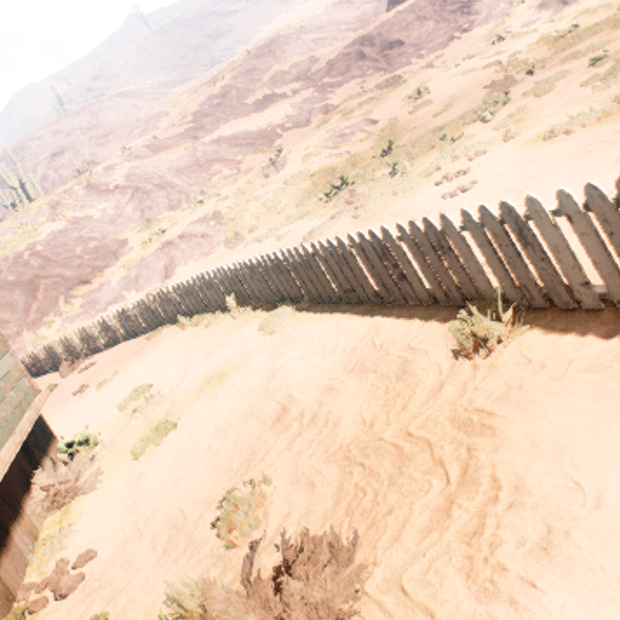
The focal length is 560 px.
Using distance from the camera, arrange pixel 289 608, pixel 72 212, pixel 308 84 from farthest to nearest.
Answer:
pixel 308 84, pixel 72 212, pixel 289 608

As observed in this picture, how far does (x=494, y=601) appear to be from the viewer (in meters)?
2.99

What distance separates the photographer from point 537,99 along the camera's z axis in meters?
14.0

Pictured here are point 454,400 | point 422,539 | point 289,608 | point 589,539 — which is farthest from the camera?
point 454,400

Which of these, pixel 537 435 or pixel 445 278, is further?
pixel 445 278

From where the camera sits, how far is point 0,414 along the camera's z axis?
675 cm

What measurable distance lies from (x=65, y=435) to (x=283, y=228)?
998 cm

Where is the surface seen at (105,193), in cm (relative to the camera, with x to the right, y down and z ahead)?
(-1228, -695, 3119)

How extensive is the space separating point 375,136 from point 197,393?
56.1 ft

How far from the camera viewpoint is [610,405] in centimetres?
376

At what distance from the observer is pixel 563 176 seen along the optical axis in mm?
7978

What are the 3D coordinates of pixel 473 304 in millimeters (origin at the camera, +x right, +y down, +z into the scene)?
(1504, -96, 5627)

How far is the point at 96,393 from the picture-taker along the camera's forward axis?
11420mm

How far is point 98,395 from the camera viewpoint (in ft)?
36.7

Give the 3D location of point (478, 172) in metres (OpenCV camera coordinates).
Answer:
(3.10, -2.64, 10.76)

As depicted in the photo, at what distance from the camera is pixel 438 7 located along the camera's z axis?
124 ft

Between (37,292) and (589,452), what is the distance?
2607 centimetres

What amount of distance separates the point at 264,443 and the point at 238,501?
81 centimetres

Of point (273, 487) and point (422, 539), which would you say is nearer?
point (422, 539)

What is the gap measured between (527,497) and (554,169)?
6.35 metres

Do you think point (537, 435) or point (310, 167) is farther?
point (310, 167)

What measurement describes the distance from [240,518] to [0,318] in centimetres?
2352

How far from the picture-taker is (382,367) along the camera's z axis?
5736mm
